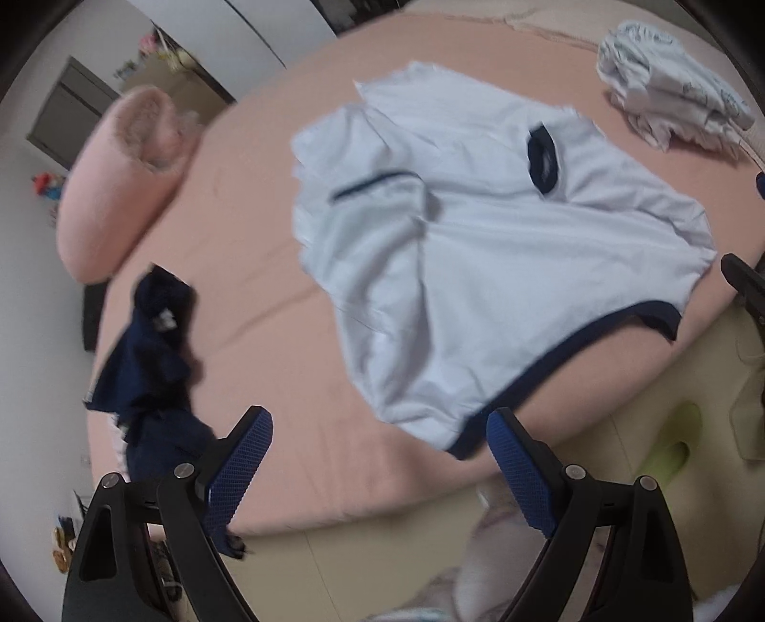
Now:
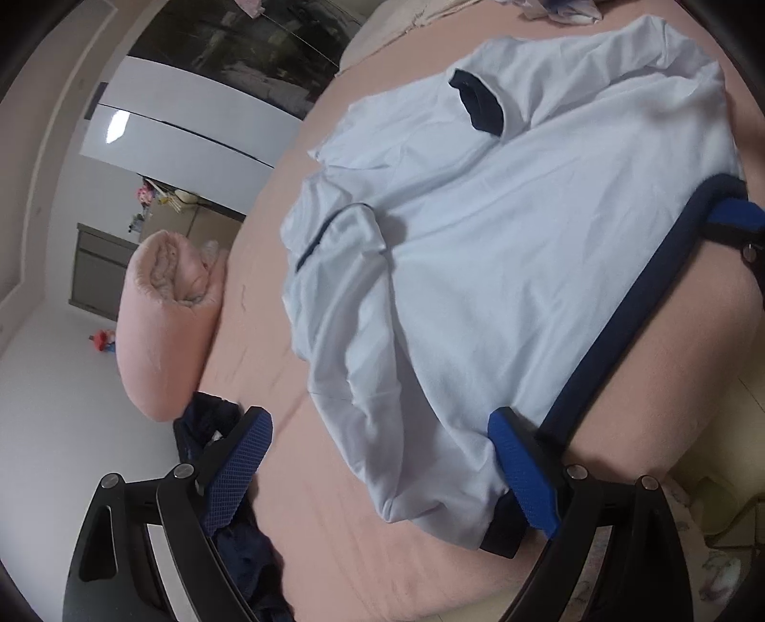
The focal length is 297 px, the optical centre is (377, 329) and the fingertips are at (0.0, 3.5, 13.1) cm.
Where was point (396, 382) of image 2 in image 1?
[414, 324]
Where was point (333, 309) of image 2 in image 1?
[372, 249]
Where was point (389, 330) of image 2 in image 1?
[418, 285]
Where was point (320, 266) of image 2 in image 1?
[368, 209]
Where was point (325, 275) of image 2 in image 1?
[368, 217]
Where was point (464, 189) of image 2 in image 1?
[500, 212]
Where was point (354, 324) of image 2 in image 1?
[381, 267]
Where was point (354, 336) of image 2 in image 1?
[379, 276]
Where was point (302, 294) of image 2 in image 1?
[337, 221]
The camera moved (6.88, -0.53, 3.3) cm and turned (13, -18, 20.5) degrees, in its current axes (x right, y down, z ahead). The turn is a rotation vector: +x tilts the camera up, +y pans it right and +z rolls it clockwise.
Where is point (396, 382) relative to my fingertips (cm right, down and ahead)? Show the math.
In image 1: (414, 324)
Lens distortion: small
With the camera's turn undone = (414, 324) rotated by (-13, 18, -20.5) degrees = (524, 362)
Shift in x = 524 - 396 = 128 px
Pixels from centre = 524 - 377 = 147 px
Depth = (focal length * move right - pixels from centre * move ahead) / shift = (297 * 6.88 - 147 * 3.3) / 128 = (2043.36 - 485.1) / 128 = 1558.26 / 128 = 12.2 cm
Right of the camera = (x - centre x) * depth / focal length = (396 - 377) * 12.2 / 297 = 0.8 cm
Down from the camera = (y - centre y) * depth / focal length = (382 - 329) * 12.2 / 297 = 2.2 cm
From the fingertips = (right, down, depth) - fingertips = (0.8, 2.2, 12.2) - (0.0, 3.5, 13.1) = (0.8, -1.3, -0.9) cm
Between the fingers? maybe
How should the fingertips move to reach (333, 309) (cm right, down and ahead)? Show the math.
In image 1: (372, 249)
Lens distortion: small
With the camera's turn undone = (372, 249) rotated by (-13, 18, -20.5) degrees = (449, 306)
Shift in x = 449 - 333 = 116 px
Pixels from centre = 449 - 377 = 72 px
Depth = (focal length * move right - pixels from centre * move ahead) / shift = (297 * 6.88 - 72 * 3.3) / 116 = (2043.36 - 237.6) / 116 = 1805.76 / 116 = 15.6 cm
Right of the camera = (x - centre x) * depth / focal length = (333 - 377) * 15.6 / 297 = -2.3 cm
Down from the camera = (y - centre y) * depth / focal length = (309 - 329) * 15.6 / 297 = -1.1 cm
From the fingertips = (right, down, depth) - fingertips = (-2.3, -1.1, 15.6) - (0.0, 3.5, 13.1) = (-2.3, -4.6, 2.5) cm
Between the fingers? no
